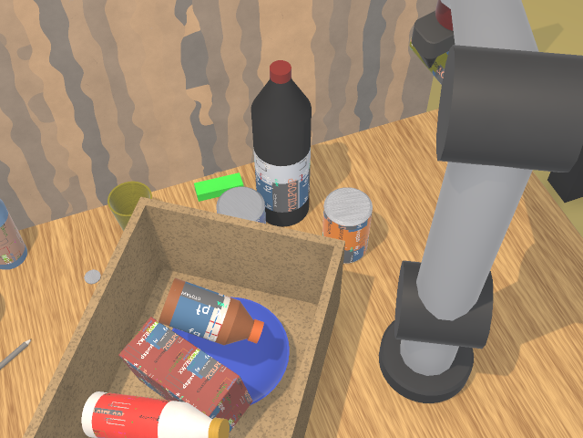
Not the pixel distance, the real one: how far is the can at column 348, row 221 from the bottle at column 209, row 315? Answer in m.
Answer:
0.274 m.
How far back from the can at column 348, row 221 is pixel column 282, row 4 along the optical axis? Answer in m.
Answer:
0.190 m.
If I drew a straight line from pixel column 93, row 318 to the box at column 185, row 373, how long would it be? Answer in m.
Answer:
0.140 m.
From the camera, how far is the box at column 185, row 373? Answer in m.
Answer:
0.948 m.
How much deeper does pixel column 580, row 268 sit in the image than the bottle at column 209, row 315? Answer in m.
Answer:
0.234 m.
